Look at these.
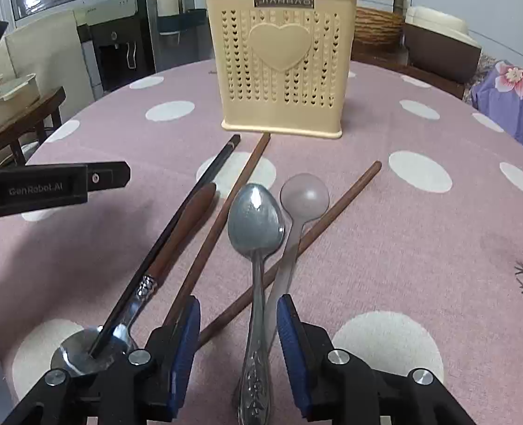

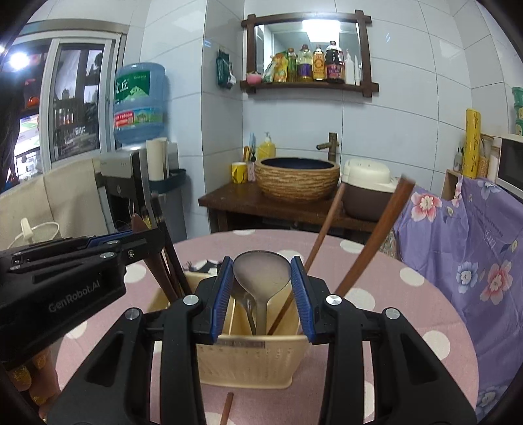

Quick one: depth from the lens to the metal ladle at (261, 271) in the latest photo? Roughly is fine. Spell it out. Thirteen centimetres
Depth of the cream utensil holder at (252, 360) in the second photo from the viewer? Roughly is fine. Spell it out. Fourteen centimetres
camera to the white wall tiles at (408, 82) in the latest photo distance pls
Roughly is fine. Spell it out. Seventy centimetres
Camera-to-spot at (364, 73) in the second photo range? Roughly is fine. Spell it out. Seventy-seven centimetres
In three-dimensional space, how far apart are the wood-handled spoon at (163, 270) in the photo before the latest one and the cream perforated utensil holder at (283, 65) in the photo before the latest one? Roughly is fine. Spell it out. Twenty-one centimetres
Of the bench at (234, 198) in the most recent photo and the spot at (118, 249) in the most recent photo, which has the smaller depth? The spot at (118, 249) in the most recent photo
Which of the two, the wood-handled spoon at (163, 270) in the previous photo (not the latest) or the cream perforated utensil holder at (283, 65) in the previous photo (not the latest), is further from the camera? The cream perforated utensil holder
